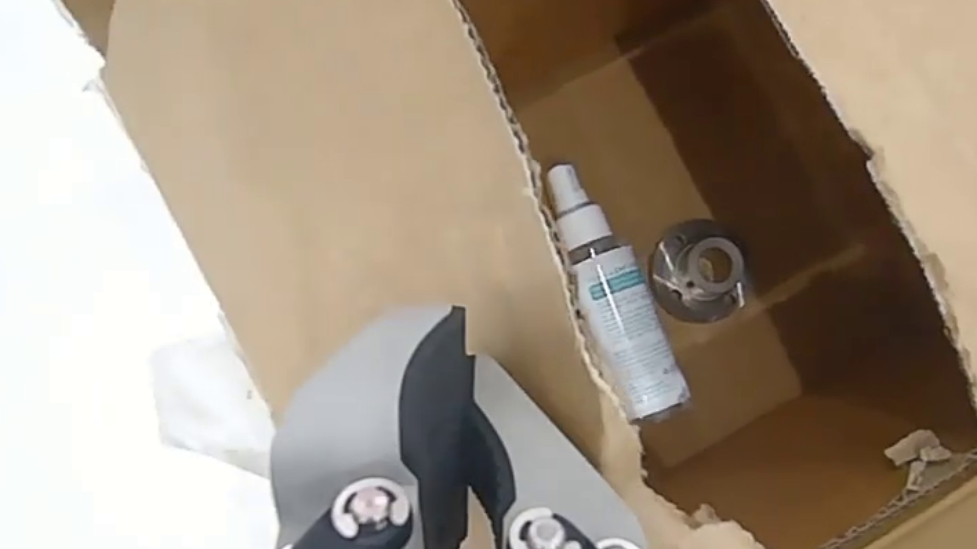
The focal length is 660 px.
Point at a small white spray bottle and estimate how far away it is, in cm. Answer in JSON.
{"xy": [617, 305], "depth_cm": 32.8}
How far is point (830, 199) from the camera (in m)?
0.370
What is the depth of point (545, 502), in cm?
9.6
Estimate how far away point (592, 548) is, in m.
0.085
